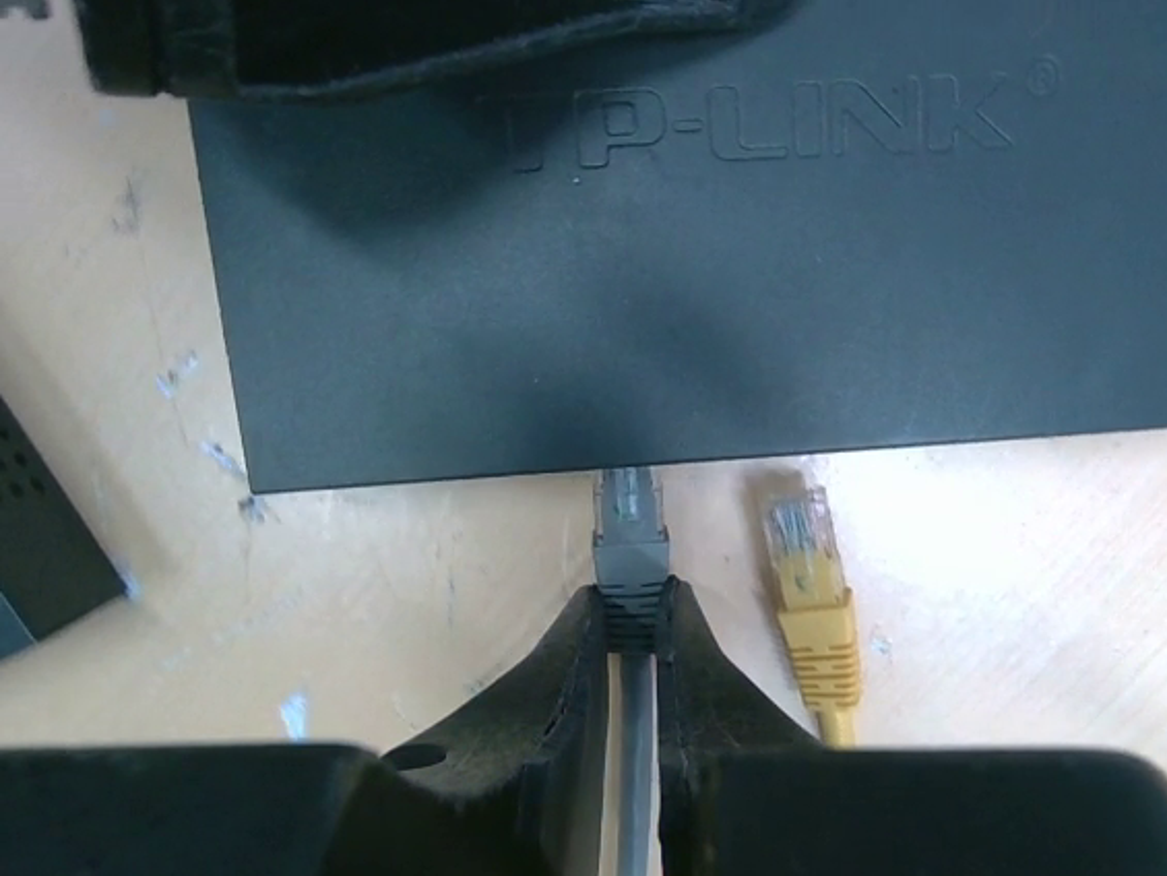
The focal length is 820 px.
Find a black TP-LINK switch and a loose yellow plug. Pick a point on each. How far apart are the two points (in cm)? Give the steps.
Black TP-LINK switch: pixel (726, 263), depth ≈ 12.5 cm
Loose yellow plug: pixel (806, 583), depth ≈ 15.0 cm
Offset across the image ≈ 5.4 cm
Depth offset = 15.0 - 12.5 = 2.5 cm
Total distance = sqrt(offset across the image^2 + depth offset^2) = sqrt(5.4^2 + 2.5^2) = 6.0 cm
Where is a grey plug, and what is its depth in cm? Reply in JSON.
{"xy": [631, 519], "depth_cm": 14.0}
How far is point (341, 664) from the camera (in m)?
0.157
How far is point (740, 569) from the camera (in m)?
0.159
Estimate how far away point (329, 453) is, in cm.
12.9
